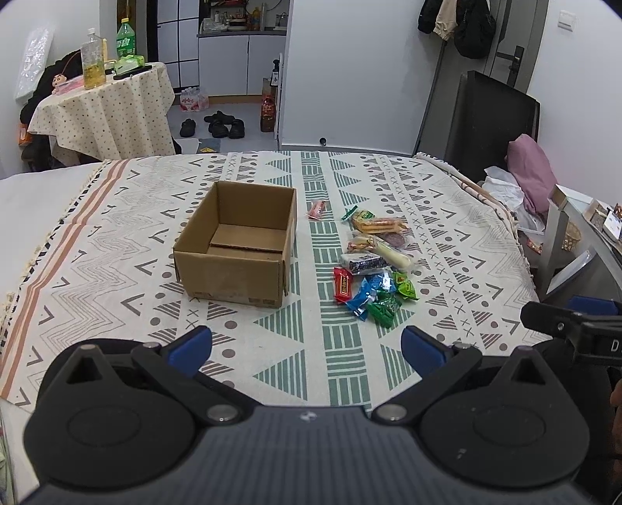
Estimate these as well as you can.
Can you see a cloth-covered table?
Yep.
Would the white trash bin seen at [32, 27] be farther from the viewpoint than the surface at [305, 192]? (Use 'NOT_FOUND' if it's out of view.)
NOT_FOUND
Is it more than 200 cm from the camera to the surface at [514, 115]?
Nope.
